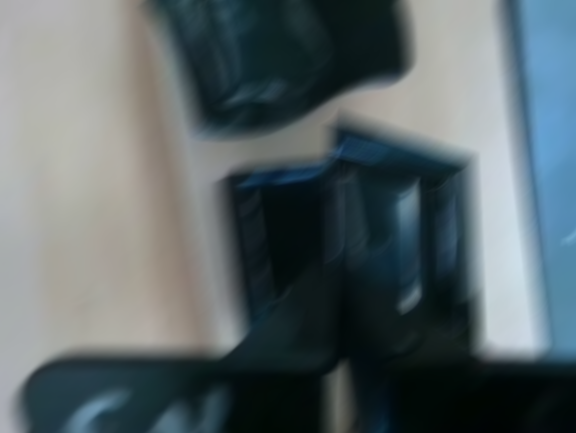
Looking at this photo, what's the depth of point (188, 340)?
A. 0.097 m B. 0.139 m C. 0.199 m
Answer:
C
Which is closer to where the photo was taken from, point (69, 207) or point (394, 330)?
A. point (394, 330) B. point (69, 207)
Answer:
A
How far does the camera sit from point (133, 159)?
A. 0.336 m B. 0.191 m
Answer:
B
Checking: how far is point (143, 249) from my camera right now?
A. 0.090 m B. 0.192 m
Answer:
B
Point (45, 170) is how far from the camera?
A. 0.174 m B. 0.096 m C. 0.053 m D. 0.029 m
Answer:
A
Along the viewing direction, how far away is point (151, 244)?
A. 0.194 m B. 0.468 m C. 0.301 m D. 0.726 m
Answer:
A
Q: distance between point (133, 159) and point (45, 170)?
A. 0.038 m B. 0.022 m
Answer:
A
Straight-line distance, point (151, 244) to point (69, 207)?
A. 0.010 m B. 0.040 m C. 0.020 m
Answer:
B
